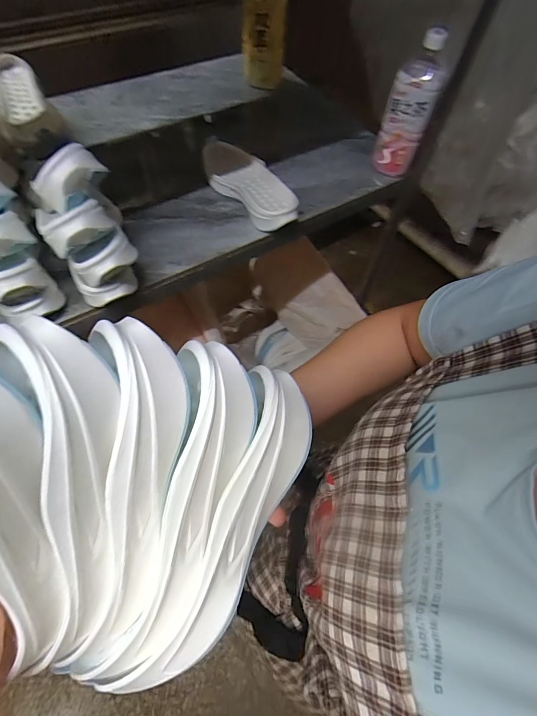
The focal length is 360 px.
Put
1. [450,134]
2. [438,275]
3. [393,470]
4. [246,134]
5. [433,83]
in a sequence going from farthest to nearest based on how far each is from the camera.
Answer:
1. [438,275]
2. [246,134]
3. [450,134]
4. [433,83]
5. [393,470]

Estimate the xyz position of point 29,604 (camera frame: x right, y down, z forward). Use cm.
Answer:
(-13.7, 14.1, 20.5)

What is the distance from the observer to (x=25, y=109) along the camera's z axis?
2.342ft

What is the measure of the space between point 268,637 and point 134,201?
0.97 meters

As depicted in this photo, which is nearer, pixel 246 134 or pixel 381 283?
pixel 246 134

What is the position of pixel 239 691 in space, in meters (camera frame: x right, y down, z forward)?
(-0.086, 0.998, 1.070)

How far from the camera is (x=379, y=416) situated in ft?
0.85

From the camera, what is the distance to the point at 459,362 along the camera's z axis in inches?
9.76

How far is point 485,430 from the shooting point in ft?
0.66

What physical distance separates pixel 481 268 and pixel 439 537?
1.55m

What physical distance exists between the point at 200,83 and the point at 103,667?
1155mm

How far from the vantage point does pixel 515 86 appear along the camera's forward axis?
2.111 ft

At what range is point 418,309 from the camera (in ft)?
1.29

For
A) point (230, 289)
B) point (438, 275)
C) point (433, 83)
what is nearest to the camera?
point (433, 83)

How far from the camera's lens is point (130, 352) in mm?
213

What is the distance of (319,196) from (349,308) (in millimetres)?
493

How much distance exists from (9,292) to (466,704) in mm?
543

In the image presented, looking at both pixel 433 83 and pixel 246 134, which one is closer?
pixel 433 83

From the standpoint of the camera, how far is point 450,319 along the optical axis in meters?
0.30

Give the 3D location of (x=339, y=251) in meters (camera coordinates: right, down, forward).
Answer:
(0.389, -0.584, 1.967)

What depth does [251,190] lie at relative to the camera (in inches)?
26.35

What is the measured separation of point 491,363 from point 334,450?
30.5 cm

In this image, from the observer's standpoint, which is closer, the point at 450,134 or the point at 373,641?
the point at 373,641
